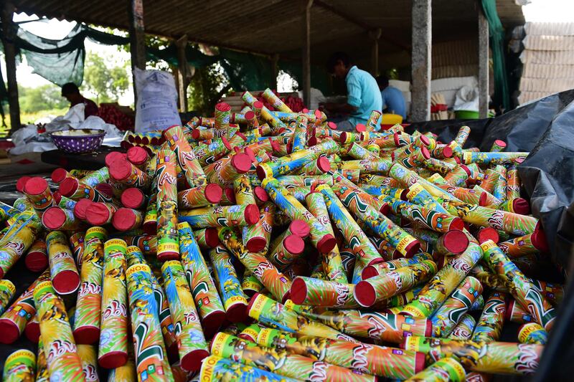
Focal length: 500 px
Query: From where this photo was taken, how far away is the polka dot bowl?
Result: 3.42m.
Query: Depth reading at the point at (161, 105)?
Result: 4.43m.
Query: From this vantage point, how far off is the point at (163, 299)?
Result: 2.06m.
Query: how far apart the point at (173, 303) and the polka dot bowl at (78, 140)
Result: 1.88m.
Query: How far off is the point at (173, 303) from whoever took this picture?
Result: 2.01m.
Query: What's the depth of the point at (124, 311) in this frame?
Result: 1.99m.
